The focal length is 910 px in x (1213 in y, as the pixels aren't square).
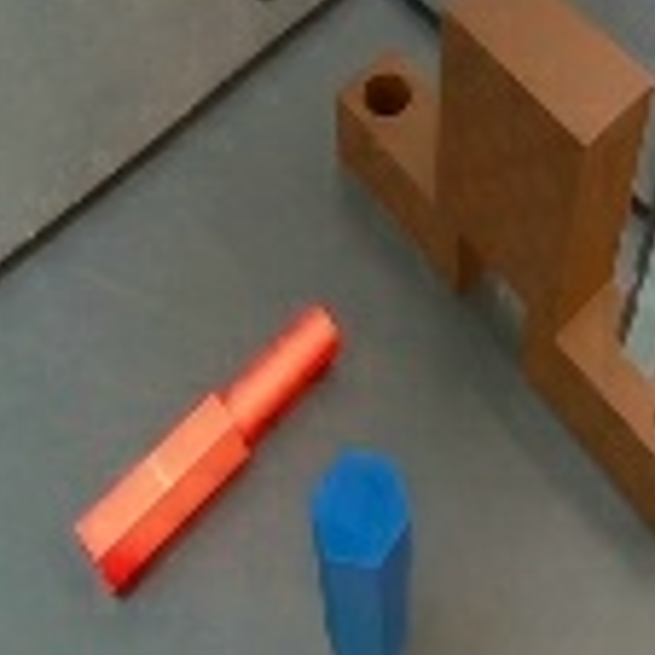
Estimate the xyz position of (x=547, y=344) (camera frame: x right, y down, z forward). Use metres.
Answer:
(0.075, 0.004, 0.305)

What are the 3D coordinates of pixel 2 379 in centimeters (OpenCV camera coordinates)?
(-11.9, 1.4, 34.4)

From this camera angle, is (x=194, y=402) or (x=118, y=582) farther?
(x=194, y=402)

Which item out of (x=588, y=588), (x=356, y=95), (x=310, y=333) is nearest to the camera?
(x=588, y=588)

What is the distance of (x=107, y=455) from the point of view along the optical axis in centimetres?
32.7

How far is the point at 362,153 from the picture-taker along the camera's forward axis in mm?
362

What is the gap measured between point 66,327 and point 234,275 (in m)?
0.065

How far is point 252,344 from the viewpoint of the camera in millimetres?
344

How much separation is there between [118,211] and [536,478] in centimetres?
18.6

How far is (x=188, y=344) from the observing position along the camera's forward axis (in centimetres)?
34.6

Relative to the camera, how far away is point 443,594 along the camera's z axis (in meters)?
0.296

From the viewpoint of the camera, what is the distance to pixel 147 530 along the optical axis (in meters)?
0.296

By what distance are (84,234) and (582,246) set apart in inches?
7.89

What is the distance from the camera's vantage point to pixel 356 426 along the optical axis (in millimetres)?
326

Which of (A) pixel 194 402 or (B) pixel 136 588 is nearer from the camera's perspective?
(B) pixel 136 588

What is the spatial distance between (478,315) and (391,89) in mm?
80

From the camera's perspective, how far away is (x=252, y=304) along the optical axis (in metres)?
0.352

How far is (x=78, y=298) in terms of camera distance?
1.176 feet

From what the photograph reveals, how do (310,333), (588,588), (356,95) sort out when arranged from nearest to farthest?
(588,588), (310,333), (356,95)

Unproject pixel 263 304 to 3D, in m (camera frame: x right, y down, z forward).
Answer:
(-0.024, -0.007, 0.352)

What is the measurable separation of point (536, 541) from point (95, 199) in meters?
0.205

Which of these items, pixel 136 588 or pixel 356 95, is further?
pixel 356 95
